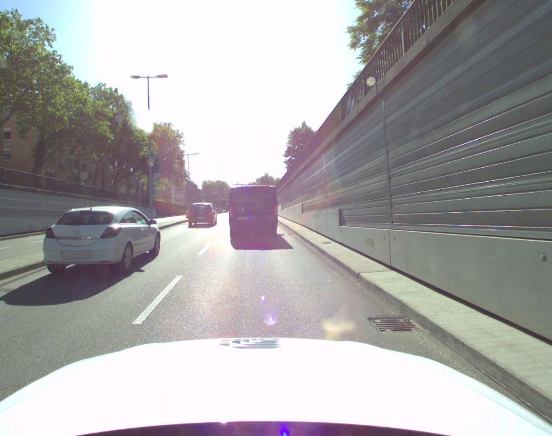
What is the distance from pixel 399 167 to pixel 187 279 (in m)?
4.47

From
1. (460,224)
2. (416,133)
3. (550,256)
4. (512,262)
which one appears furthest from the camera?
(416,133)

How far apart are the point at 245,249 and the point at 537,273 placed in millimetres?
8583

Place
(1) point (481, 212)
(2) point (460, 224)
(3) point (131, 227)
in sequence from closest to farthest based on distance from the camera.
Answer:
(1) point (481, 212), (2) point (460, 224), (3) point (131, 227)

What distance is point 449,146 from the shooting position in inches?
202

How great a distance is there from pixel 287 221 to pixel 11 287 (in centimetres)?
1900

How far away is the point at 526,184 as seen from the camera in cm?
384

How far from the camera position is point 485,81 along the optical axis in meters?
4.28

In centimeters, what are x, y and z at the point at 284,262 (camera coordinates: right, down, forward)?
(17, 106, 919)

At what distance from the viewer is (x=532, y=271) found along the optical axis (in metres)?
3.76

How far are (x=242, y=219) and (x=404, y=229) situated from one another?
8596 mm

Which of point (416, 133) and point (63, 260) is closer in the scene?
point (416, 133)

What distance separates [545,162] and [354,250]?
660 cm

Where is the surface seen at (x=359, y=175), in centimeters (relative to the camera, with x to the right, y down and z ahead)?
(199, -104, 918)

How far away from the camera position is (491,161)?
4.30 meters

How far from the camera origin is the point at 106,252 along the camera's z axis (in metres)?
6.75

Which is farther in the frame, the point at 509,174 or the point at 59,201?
the point at 59,201

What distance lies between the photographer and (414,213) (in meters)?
6.35

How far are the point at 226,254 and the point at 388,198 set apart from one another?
16.8 ft

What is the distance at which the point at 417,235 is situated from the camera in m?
6.15

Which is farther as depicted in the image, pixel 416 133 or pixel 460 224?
pixel 416 133

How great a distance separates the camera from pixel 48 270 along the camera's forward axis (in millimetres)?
6583

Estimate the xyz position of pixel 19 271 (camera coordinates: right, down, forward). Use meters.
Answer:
(-5.47, 1.11, 7.41)
